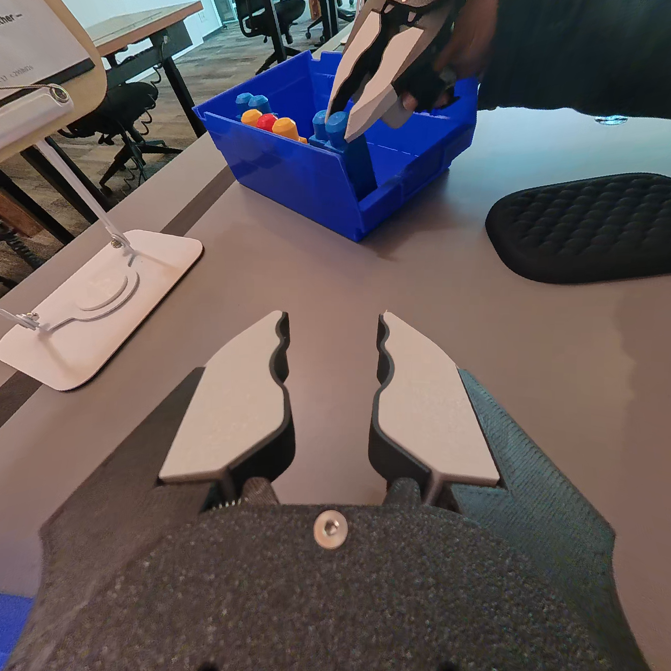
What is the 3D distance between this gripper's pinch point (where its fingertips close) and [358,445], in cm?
11.3

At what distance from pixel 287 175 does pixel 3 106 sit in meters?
0.229

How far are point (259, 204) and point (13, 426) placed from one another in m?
0.368

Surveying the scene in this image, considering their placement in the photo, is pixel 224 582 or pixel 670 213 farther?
pixel 670 213

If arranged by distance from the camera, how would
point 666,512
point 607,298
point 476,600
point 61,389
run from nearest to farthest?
point 476,600, point 666,512, point 607,298, point 61,389

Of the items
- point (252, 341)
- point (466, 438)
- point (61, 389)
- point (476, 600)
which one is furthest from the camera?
point (61, 389)

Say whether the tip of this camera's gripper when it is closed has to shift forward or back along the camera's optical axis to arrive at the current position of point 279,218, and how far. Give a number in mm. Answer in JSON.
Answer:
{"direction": "forward", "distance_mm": 239}

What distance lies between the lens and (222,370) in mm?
89

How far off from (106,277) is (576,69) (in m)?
0.537

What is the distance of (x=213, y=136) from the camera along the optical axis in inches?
15.18

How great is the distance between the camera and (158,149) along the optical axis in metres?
2.072

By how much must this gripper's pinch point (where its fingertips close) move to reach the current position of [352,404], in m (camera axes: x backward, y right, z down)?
(-0.083, 0.015, 0.065)

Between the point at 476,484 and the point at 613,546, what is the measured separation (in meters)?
0.179

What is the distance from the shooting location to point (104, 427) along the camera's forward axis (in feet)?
0.824

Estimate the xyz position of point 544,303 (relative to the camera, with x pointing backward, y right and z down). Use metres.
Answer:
(-0.247, 0.183, -0.028)

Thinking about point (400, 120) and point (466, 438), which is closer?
point (466, 438)

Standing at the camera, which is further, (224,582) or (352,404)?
(352,404)

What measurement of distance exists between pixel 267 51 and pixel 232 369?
5.075m

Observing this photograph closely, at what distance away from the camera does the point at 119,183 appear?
2.193m

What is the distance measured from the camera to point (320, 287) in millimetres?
302

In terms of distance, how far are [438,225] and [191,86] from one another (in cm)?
450.2

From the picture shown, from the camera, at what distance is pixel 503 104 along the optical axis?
294mm

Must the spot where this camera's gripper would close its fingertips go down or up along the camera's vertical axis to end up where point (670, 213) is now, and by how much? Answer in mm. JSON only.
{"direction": "up", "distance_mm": 100}

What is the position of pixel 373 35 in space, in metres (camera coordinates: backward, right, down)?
(-0.248, 0.034, -0.264)

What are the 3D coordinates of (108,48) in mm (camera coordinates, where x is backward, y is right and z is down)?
(-1247, -1004, -1273)

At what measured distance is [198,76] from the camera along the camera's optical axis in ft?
11.472

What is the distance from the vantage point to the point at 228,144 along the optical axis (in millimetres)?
373
